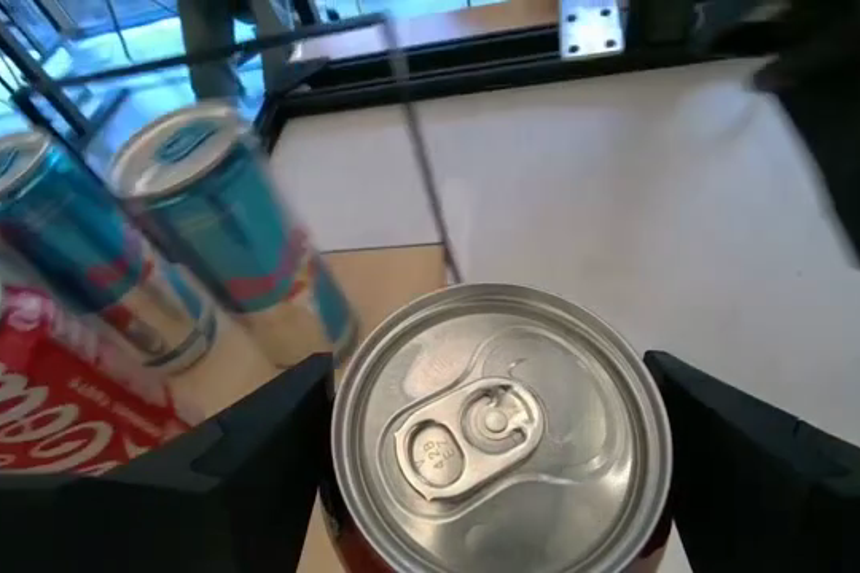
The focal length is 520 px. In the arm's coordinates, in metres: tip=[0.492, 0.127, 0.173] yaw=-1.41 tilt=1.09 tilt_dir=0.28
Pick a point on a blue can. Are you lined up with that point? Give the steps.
Blue can: at (24, 201)
Where the gripper would land if it went straight down: (461, 382)
Gap right in the image: about -0.165 m
Gap up in the image: about 0.102 m
Image right, in the arm's axes = (cos(yaw), sin(yaw)) = (cos(-1.41), sin(-1.41)) = (0.160, -0.987)
Image up, in the arm's axes = (-sin(yaw), cos(yaw)) = (0.987, 0.160)
Move = gap right * image right + gap up * image up = -0.165 * (0.160, -0.987) + 0.102 * (0.987, 0.160) = (0.074, 0.179) m
New position = tip + move = (0.492, 0.127) + (0.074, 0.179) = (0.566, 0.306) m
Length of the move = sqrt(0.074^2 + 0.179^2) = 0.194 m
Lined up (within 0.02 m)? 0.194 >= 0.02, so no
